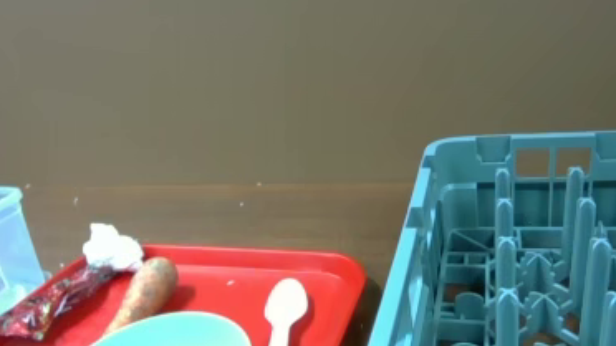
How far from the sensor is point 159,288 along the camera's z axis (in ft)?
1.477

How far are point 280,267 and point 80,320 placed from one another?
0.176 m

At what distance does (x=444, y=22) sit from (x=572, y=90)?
152 millimetres

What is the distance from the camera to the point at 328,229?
1.841 ft

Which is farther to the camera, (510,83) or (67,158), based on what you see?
(67,158)

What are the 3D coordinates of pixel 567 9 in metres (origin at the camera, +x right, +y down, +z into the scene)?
(0.258, -0.163, 0.521)

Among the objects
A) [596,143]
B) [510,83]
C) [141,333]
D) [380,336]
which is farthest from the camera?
[510,83]

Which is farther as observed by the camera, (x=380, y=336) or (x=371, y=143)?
(x=371, y=143)

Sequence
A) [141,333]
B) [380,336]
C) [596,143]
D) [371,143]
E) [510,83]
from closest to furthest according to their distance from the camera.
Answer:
[380,336] → [141,333] → [596,143] → [510,83] → [371,143]

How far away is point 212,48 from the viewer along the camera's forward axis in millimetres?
655

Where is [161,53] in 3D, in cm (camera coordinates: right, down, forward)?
(-17.5, -14.3, 67.7)

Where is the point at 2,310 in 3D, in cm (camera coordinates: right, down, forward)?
(-25.8, 11.7, 47.2)

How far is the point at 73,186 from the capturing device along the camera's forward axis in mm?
804

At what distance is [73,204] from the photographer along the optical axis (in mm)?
740

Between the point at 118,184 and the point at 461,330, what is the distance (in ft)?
1.874

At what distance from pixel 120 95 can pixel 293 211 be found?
0.286 m

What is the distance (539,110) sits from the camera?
1.858 feet

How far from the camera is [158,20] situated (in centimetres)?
66.1

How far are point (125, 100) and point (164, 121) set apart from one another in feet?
0.191

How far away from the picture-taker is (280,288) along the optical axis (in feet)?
1.456

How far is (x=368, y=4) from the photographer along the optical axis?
1.902ft

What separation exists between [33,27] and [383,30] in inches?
17.52

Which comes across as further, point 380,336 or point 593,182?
point 593,182
